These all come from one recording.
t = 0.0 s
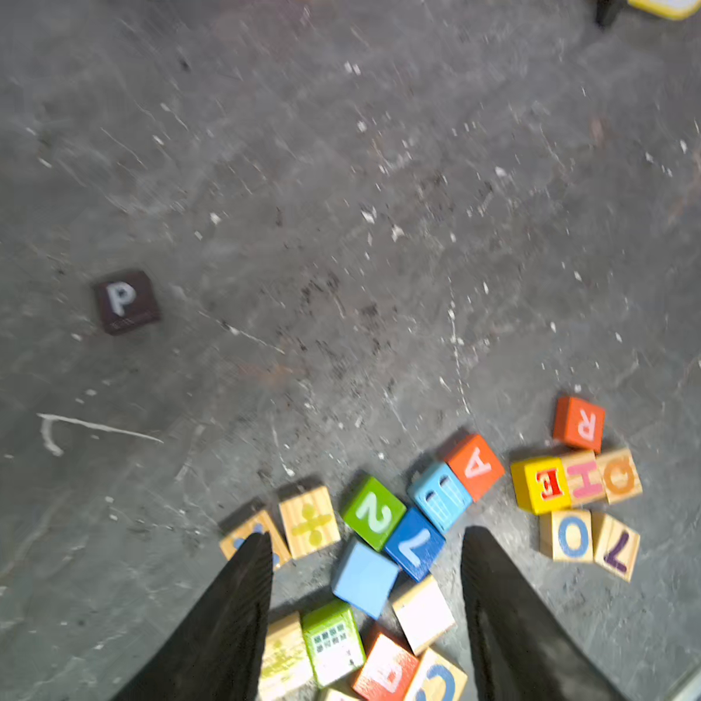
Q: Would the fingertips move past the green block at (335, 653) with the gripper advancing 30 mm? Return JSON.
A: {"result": false}
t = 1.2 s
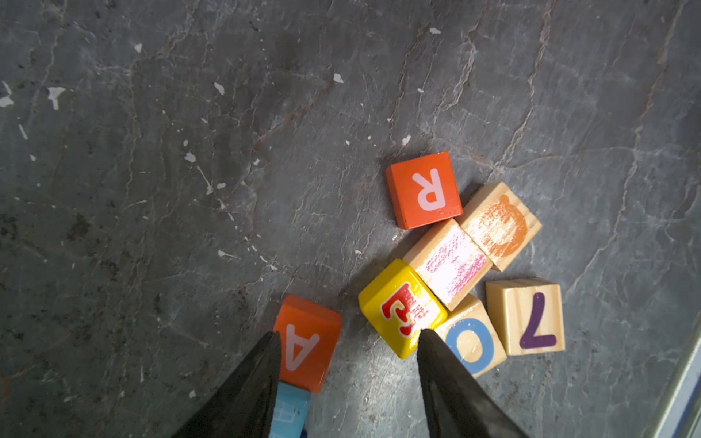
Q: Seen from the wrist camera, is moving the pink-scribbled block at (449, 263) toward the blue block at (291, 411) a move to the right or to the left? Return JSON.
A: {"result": "left"}
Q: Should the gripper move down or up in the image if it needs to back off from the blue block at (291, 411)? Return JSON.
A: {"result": "up"}
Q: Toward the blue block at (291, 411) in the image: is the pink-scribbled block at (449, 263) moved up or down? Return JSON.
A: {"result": "down"}
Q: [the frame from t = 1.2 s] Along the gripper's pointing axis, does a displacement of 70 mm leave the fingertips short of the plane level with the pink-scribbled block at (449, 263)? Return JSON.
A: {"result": false}
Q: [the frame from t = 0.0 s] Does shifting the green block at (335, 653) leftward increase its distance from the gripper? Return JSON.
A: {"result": true}
